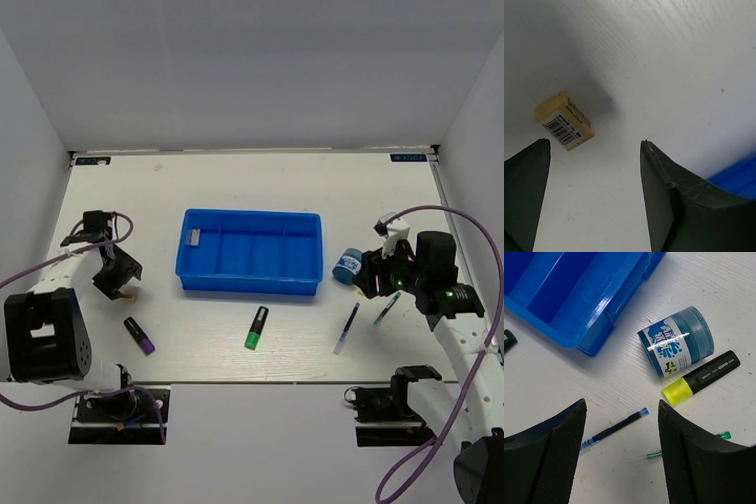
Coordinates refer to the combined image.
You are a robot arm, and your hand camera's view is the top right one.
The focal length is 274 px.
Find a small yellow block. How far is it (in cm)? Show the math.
Location: (565, 120)
Opposite edges: (546, 101), (581, 143)
Size in the image = sqrt((581 - 546)**2 + (143 - 101)**2) = 55 px
Physical size ~ 3.4 cm
Depth = focal length * physical size / size in the image = 274 * 3.4 / 55 = 16.9 cm
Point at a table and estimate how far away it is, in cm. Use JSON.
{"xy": [699, 29], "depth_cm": 15.3}
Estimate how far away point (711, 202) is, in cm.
6.4
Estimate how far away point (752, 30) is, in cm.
15.8
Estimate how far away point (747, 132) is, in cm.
20.7
